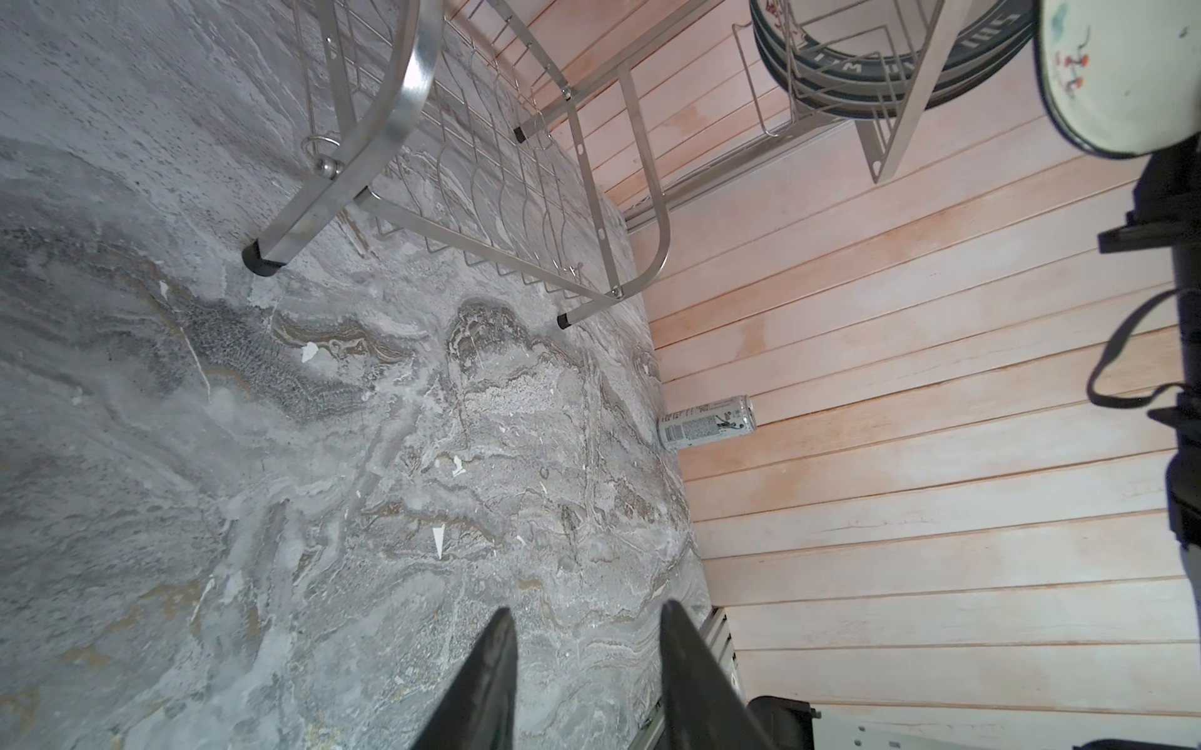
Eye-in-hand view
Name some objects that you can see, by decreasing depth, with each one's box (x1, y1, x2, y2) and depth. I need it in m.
- metal dish rack: [624, 0, 971, 231]; 0.820 m
- silver can: [658, 396, 756, 450]; 0.634 m
- metal dish rack: [243, 0, 671, 328]; 0.379 m

